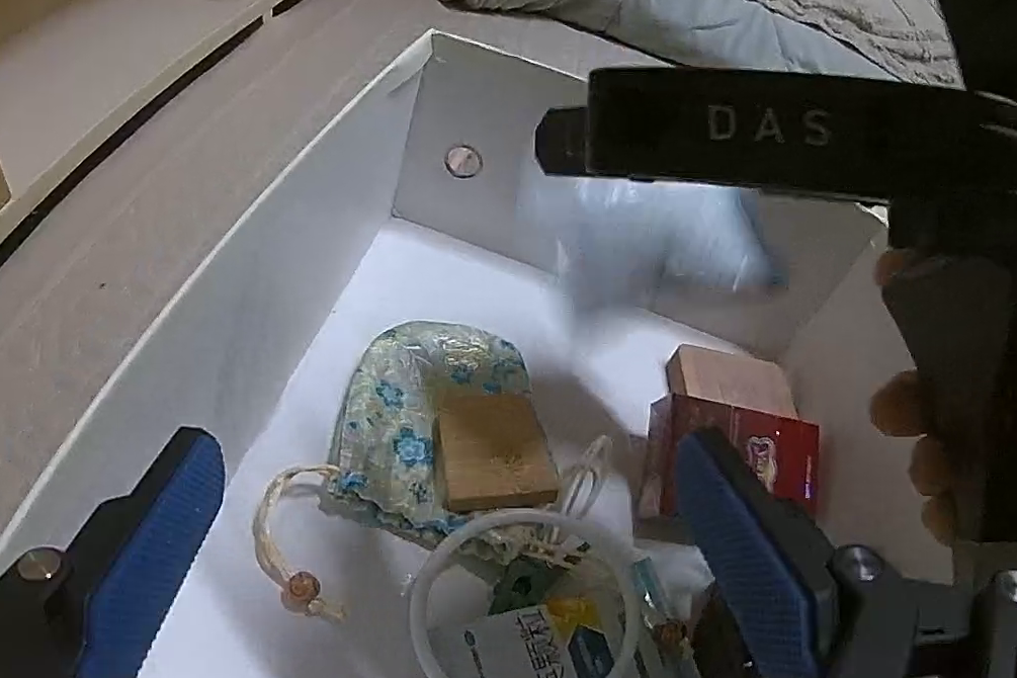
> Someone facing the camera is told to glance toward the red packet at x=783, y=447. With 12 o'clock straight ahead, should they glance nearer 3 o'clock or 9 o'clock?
9 o'clock.
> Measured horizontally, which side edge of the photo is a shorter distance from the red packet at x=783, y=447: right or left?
Right.
